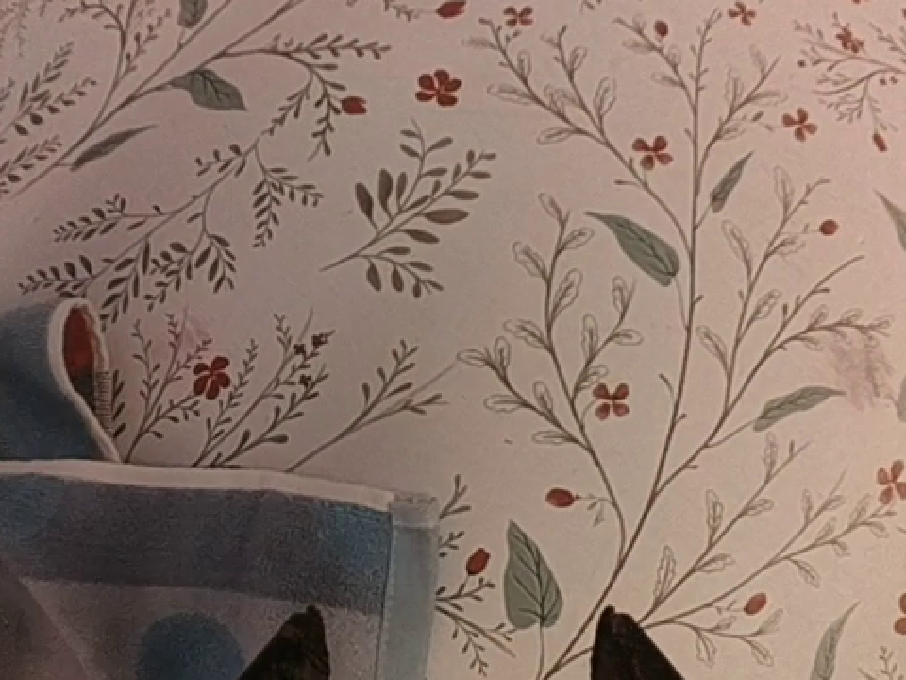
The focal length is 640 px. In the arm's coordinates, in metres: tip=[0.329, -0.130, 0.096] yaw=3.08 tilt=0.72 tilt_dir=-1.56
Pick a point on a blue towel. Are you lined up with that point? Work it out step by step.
Blue towel: pixel (80, 599)
Where the gripper would land if it went straight down: (479, 574)
Error right in the image: about -0.118 m
Error up in the image: about -0.014 m
Image right, in the arm's axes = (cos(yaw), sin(yaw)) = (cos(3.08), sin(3.08)) = (-0.998, 0.062)
Image up, in the arm's axes = (-sin(yaw), cos(yaw)) = (-0.062, -0.998)
Move = error right * image right + error up * image up = -0.118 * (-0.998, 0.062) + (-0.014) * (-0.062, -0.998) = (0.119, 0.007) m
Goal = tip + move = (0.329, -0.130) + (0.119, 0.007) = (0.448, -0.123) m
Length of the move = sqrt(0.119^2 + 0.007^2) = 0.119 m
Lined up (within 0.02 m)? 0.119 >= 0.02, so no
